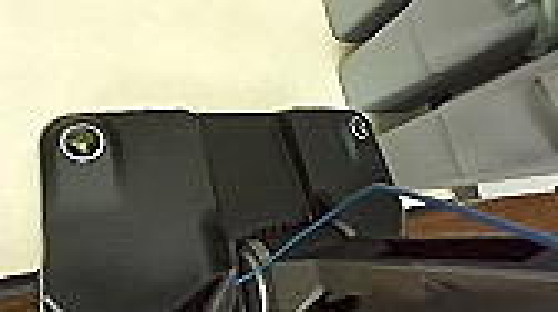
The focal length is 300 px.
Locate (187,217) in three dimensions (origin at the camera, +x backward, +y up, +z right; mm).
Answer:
(-456, -93, -138)

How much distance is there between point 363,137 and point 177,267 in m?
0.475

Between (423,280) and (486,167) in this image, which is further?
(486,167)

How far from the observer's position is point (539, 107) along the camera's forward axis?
63.6 centimetres

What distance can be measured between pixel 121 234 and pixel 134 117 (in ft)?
0.585

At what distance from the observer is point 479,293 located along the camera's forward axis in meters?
0.188

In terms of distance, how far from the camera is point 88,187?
1.367 feet

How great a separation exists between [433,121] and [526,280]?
74.4cm

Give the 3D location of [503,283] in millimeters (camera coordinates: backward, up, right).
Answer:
(-172, -73, 128)

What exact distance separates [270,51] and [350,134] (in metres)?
0.483

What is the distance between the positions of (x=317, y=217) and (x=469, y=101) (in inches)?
20.27

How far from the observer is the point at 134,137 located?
46.5 cm

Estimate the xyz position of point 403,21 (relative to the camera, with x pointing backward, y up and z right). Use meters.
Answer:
(-0.853, 0.381, 0.353)

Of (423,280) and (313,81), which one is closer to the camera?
(423,280)

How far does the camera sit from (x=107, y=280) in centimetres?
39.7

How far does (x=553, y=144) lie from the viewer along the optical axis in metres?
0.638

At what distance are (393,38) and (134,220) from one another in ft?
2.719

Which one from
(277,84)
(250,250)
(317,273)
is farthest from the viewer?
(277,84)

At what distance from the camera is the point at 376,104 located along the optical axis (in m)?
1.012

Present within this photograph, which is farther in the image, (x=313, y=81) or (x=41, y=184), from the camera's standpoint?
(x=313, y=81)

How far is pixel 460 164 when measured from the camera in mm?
765

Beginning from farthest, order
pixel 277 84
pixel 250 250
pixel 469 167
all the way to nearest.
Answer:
1. pixel 277 84
2. pixel 469 167
3. pixel 250 250

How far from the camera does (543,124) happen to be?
0.636m
